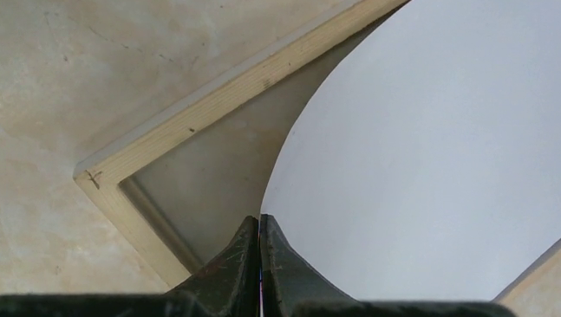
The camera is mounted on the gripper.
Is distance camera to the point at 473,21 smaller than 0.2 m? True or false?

False

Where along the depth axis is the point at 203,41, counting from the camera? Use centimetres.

The point at 203,41 sits 20.7 cm from the camera.

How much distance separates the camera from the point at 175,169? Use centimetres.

The point at 175,169 is at a depth of 22.1 cm.

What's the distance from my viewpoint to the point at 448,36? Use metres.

From where the picture was taken, the point at 448,36 is about 0.256 m away.

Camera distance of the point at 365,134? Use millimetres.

The point at 365,134 sits 243 mm from the camera.

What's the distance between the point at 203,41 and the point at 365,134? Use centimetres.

A string stretched from the point at 203,41 to the point at 365,134 would measure 11.5 cm.

